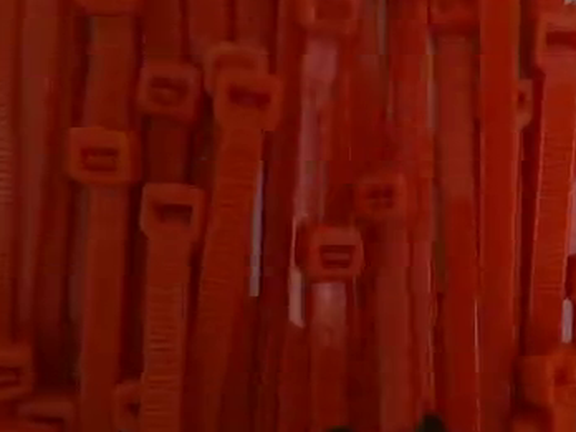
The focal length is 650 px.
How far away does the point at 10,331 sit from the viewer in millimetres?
105

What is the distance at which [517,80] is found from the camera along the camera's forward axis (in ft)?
0.33

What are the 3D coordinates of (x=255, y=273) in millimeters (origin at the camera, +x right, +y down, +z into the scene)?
(-5, 9, 103)

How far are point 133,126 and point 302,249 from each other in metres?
0.03

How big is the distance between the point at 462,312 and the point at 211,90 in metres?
0.05

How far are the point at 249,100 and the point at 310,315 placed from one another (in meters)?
0.04

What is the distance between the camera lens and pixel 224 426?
0.10 meters

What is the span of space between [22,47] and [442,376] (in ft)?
0.27

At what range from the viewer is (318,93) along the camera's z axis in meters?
0.10

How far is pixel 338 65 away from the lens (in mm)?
101

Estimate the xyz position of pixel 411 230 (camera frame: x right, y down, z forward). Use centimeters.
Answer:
(2.0, 0.2, 10.2)

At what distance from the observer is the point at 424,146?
0.334 ft

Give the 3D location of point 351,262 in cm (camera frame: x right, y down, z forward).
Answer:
(1.0, 0.7, 10.1)

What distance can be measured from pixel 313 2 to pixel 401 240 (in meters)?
0.04

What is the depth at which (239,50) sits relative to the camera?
101 mm

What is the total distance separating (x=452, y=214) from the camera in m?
0.10

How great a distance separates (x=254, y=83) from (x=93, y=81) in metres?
0.03

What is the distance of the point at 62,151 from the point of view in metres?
0.10
